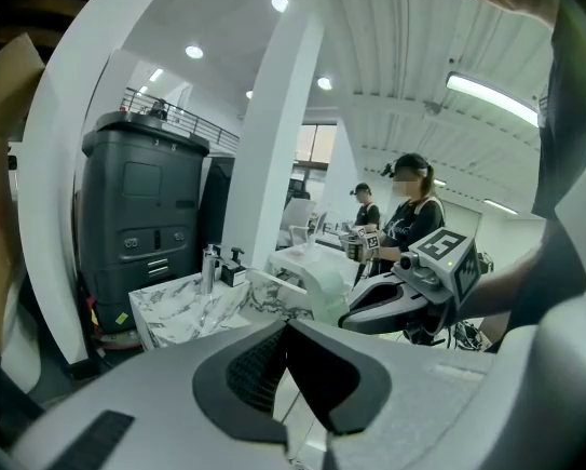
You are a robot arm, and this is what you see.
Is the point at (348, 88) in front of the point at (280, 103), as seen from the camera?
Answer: no
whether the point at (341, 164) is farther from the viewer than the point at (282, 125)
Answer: yes
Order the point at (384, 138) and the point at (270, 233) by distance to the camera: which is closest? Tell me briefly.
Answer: That would be the point at (270, 233).
